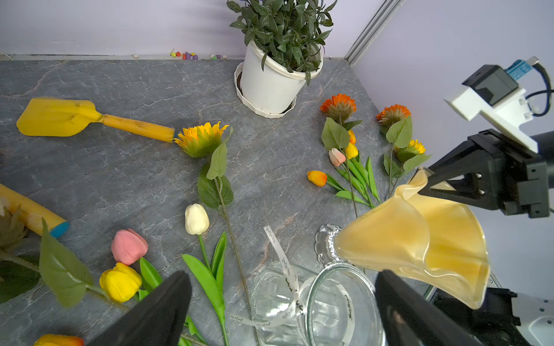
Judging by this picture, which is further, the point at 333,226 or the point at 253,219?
the point at 333,226

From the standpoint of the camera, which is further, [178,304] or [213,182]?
[213,182]

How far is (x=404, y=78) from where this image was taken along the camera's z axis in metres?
0.668

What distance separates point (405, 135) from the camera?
1.926 feet

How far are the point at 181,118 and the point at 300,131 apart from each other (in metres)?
0.278

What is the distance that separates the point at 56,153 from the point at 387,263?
19.13 inches

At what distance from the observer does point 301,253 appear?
1.250 feet

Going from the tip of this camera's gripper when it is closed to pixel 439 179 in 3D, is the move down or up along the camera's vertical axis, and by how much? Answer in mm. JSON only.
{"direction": "up", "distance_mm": 41}

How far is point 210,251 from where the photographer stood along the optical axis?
12.60 inches

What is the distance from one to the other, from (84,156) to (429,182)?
490 millimetres

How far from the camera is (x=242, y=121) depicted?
1.462 feet

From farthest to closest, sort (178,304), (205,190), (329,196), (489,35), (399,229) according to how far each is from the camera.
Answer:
(489,35)
(329,196)
(205,190)
(399,229)
(178,304)

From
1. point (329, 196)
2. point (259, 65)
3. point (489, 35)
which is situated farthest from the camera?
point (489, 35)

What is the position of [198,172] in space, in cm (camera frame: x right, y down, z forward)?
(-15.1, 0.4, 36.1)

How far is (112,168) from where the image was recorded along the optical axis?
1.014 ft

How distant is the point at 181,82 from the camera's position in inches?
16.54

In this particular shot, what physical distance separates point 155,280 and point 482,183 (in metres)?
0.400

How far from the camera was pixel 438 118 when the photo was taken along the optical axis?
61.9cm

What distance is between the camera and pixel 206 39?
0.468m

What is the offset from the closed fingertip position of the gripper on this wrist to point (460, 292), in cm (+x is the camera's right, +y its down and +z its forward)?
(19.2, 7.1, 11.1)

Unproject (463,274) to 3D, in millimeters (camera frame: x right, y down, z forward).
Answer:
(206, 109, 217)

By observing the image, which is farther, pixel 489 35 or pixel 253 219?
pixel 489 35

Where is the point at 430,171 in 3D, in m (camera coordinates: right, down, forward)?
(0.187, 0.002, 0.241)

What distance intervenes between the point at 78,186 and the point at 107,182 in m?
0.033

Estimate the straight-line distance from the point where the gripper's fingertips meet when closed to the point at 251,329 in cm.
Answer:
27.8

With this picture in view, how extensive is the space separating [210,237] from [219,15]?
0.446 m

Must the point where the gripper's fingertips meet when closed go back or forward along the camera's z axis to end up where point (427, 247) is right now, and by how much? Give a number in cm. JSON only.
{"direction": "forward", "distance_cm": 10.9}
